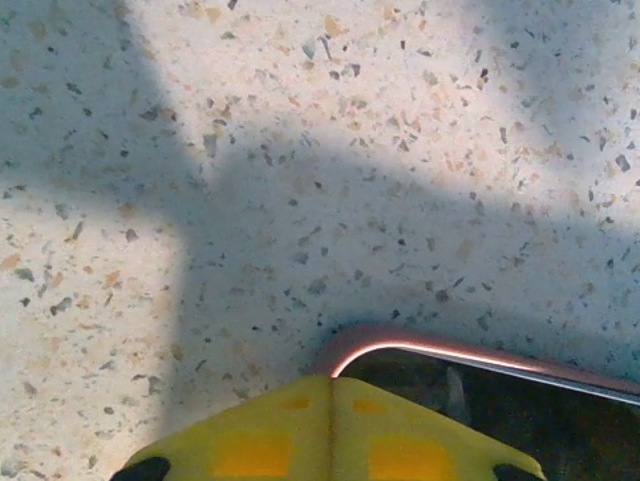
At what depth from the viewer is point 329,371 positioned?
4.06 inches

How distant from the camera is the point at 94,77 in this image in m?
0.092

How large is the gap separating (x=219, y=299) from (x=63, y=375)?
31 millimetres

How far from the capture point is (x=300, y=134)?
103 millimetres

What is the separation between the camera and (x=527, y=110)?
0.387ft

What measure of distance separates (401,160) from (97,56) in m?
0.063

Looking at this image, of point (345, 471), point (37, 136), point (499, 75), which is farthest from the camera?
point (499, 75)

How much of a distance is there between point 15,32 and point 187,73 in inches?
1.16

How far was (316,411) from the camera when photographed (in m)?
0.078

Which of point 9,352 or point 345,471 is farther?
point 9,352

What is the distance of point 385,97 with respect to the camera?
0.108 meters

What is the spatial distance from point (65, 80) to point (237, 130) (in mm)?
31

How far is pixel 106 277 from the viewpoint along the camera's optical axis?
96mm

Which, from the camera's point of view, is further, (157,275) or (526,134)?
(526,134)

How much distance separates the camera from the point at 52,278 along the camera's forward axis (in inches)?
3.66

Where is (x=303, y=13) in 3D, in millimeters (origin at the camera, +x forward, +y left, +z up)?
(101, 3, 45)

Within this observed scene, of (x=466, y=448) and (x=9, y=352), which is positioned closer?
(x=466, y=448)

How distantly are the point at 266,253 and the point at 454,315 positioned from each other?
0.150ft

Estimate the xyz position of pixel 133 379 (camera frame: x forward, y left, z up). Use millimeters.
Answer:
(99, 35, -26)

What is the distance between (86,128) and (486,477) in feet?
0.275

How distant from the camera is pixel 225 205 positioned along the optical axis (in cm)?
10.0

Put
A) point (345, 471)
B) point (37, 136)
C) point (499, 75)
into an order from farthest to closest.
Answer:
point (499, 75) → point (37, 136) → point (345, 471)

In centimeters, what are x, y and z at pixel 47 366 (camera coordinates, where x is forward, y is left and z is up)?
(9.4, 4.9, -2.3)
